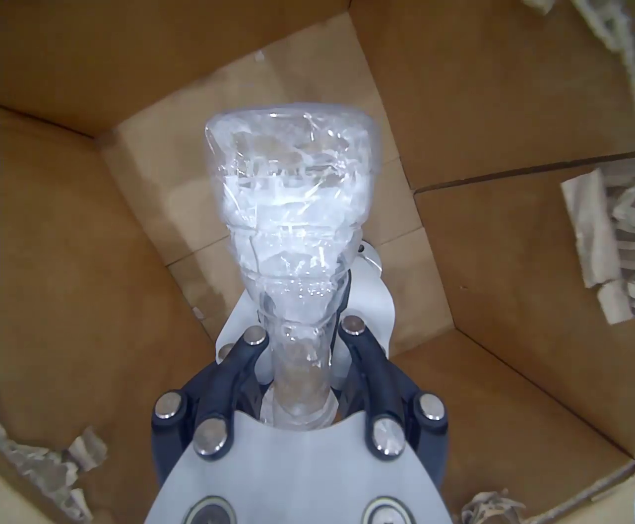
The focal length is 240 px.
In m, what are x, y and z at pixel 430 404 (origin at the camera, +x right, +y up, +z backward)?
(0.030, -0.039, -0.064)

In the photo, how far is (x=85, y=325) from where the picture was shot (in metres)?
0.120

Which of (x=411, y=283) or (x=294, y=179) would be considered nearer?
(x=294, y=179)

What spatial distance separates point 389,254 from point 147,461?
216 mm

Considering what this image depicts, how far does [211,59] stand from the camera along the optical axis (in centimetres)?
16.0

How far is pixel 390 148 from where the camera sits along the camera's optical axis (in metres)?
0.196

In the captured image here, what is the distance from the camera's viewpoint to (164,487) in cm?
4.7

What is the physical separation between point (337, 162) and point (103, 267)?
16.4cm

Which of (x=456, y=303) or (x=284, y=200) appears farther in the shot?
(x=456, y=303)

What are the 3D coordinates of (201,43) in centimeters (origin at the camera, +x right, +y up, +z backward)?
(-7.4, 13.7, -14.2)

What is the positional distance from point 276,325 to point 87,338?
11.1 cm

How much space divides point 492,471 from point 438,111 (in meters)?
0.198

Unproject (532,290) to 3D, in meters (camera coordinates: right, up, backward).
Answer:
(0.114, -0.017, -0.124)

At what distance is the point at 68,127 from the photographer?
15.2cm

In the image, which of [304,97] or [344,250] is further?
[304,97]

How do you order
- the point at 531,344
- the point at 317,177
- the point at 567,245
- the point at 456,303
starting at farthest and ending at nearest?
the point at 456,303 > the point at 531,344 > the point at 567,245 > the point at 317,177

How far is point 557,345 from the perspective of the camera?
12.2cm

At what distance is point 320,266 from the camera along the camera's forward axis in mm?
82

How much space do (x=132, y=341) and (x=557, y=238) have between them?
23.1cm

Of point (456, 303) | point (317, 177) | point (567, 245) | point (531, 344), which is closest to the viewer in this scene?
point (317, 177)

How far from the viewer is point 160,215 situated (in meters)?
0.195

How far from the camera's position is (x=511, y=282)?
13.6 cm

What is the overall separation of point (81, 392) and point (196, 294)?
11.2cm
